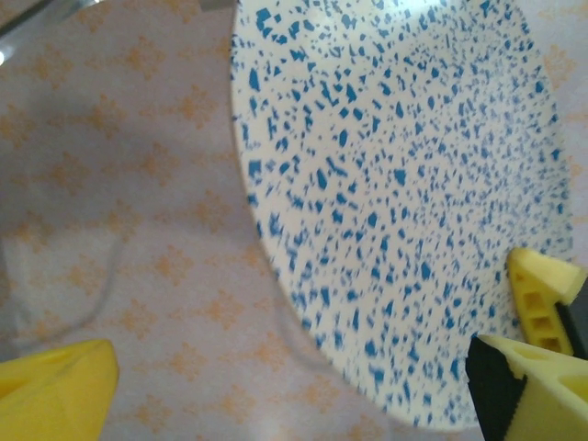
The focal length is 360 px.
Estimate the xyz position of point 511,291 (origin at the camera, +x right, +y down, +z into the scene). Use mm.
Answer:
(123, 39, 199)

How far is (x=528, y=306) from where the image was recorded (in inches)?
7.61

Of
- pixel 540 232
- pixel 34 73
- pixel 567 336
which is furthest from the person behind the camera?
pixel 34 73

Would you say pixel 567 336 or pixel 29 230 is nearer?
pixel 567 336

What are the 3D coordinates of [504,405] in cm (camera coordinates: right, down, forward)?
(4.7, 4.0, 7.7)

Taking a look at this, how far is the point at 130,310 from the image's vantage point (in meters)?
0.513

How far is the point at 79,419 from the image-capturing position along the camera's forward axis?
0.078 meters

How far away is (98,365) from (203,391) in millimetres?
499

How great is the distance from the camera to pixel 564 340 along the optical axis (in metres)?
0.179

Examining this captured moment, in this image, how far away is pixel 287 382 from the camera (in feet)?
1.736

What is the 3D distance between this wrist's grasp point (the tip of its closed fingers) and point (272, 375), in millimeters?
475

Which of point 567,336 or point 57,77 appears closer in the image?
point 567,336

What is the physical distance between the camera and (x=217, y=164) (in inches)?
19.65

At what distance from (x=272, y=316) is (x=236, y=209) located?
161mm

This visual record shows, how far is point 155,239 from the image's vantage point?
50.6 centimetres

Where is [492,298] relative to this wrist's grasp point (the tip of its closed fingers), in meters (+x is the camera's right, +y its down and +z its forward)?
(0.106, 0.006, 0.095)

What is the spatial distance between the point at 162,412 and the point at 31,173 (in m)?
0.388

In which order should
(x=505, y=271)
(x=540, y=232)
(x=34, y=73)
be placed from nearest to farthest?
(x=505, y=271) < (x=540, y=232) < (x=34, y=73)

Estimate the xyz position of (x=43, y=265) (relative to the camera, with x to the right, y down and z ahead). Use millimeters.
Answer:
(-345, 63, 502)

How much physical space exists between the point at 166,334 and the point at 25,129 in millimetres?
343

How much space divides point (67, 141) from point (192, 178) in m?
0.177

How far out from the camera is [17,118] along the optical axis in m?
0.484

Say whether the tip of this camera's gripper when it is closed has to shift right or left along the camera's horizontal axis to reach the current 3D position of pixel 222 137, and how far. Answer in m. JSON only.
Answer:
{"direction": "left", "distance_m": 0.093}

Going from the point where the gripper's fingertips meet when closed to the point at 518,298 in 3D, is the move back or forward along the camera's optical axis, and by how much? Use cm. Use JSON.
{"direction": "forward", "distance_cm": 10.3}

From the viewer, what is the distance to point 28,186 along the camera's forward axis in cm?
49.2

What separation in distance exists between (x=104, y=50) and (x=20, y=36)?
0.193m

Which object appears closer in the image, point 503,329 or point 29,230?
point 503,329
